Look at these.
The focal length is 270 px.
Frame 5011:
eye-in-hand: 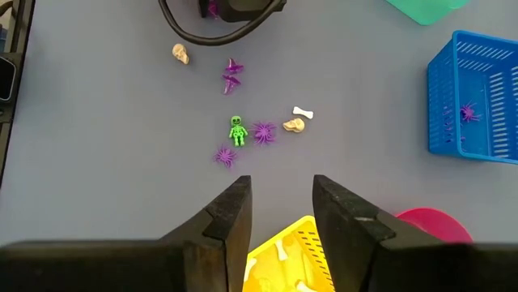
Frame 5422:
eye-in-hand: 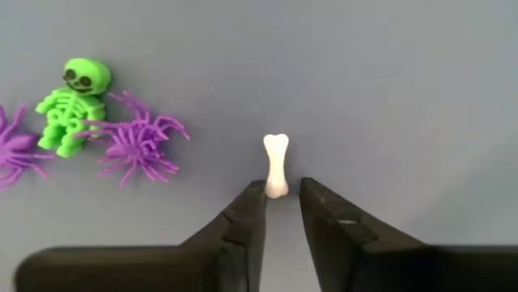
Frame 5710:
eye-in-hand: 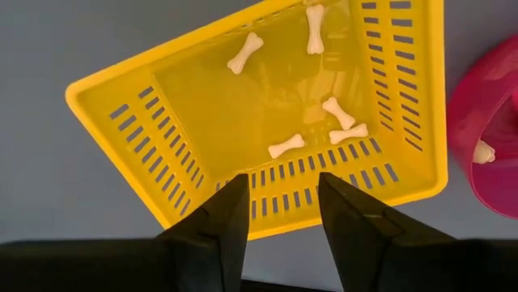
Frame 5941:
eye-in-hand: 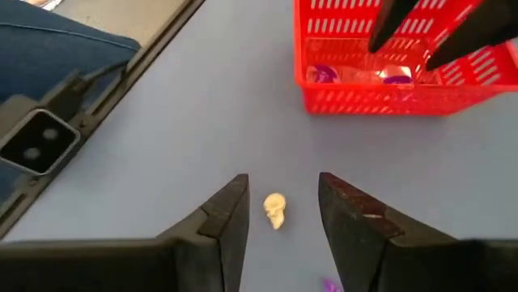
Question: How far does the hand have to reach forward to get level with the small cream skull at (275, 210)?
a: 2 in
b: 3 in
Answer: b: 3 in

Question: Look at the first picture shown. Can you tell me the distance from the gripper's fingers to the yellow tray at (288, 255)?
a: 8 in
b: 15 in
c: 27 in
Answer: a: 8 in

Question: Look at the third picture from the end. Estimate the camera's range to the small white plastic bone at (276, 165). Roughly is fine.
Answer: 4 in

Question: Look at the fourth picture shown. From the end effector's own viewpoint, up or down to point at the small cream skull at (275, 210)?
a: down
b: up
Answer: a: down

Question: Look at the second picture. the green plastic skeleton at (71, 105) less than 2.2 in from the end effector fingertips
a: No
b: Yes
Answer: a: No

